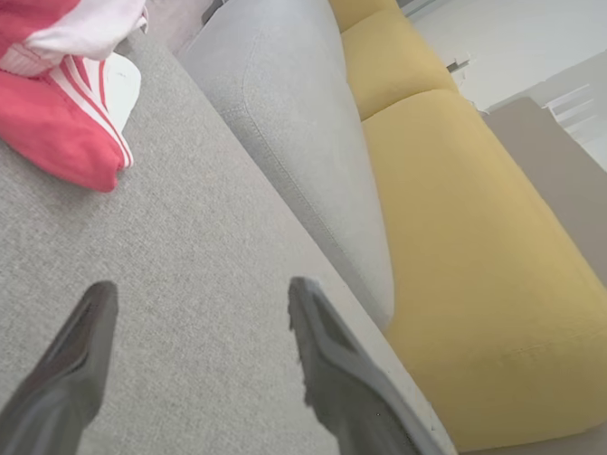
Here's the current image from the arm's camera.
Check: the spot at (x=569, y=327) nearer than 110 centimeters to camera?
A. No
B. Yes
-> B.
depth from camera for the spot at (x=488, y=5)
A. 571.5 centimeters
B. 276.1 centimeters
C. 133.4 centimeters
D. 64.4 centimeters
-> B.
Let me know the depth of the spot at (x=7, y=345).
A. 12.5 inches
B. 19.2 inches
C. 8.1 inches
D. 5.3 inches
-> D.
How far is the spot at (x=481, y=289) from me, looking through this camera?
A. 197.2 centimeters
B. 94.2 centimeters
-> B.
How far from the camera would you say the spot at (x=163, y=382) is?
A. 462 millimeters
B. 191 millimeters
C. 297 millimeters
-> B.
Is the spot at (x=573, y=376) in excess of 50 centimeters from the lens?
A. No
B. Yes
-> B.
